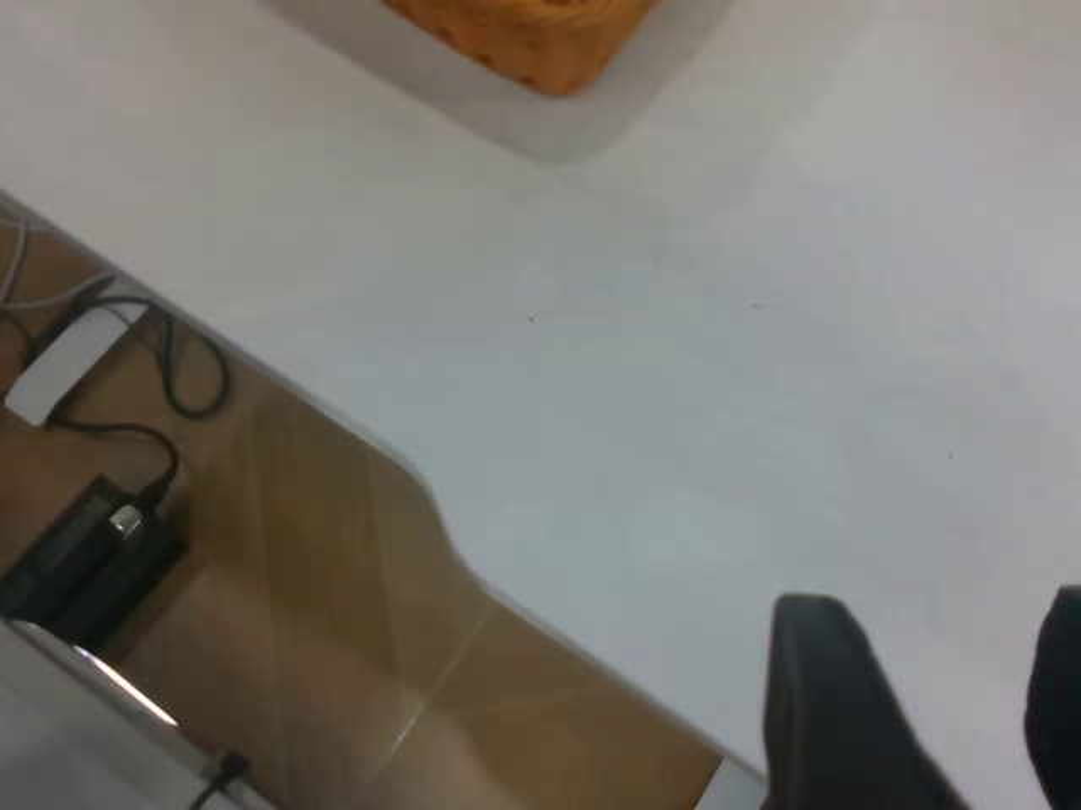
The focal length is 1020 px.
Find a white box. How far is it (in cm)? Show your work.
Pixel: (59, 365)
Edges: (56, 338), (89, 369)
Apparent size = sqrt((89 - 56)^2 + (369 - 338)^2) = 45 px
Actual size ≈ 6.2 cm
Depth = focal length * actual size / apparent size = 1020 * 6.2 / 45 = 140.5 cm
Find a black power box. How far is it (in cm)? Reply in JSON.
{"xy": [95, 542], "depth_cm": 122.1}
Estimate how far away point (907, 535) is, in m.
0.433
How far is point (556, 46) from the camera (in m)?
0.438
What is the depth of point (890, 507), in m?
0.437
